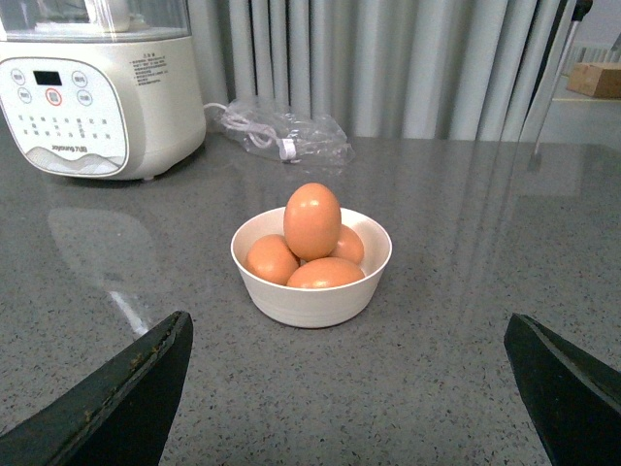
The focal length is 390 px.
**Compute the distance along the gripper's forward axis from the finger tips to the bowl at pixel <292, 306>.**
It's 11.9 centimeters.

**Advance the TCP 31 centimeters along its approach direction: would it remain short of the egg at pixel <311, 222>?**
No

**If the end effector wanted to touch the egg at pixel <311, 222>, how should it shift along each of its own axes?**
Measured from the fingertips in the gripper's own frame, the egg at pixel <311, 222> lies 0.8 centimeters to the left, 5.4 centimeters down and 15.8 centimeters forward.

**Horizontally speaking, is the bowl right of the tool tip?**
No

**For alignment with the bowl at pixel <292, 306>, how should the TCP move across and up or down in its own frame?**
Shift 2.1 centimeters to the left and 9.4 centimeters down.

